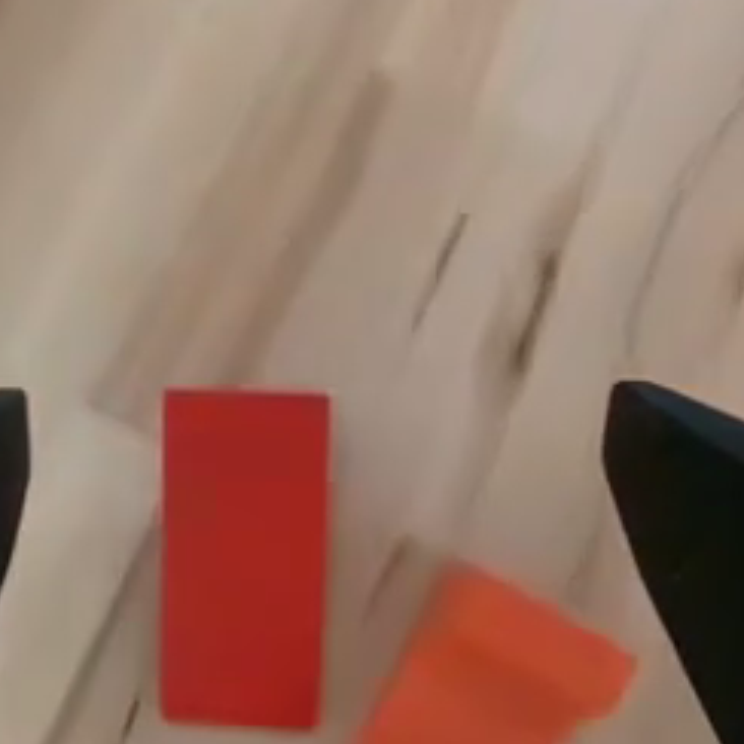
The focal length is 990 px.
**Question:** Along the viewing direction, how far away is the red block seen at (248, 437)?
**Answer:** about 17.0 cm

**Question:** What gripper opening do I need for the red block seen at (248, 437)?
**Answer:** about 2.8 cm

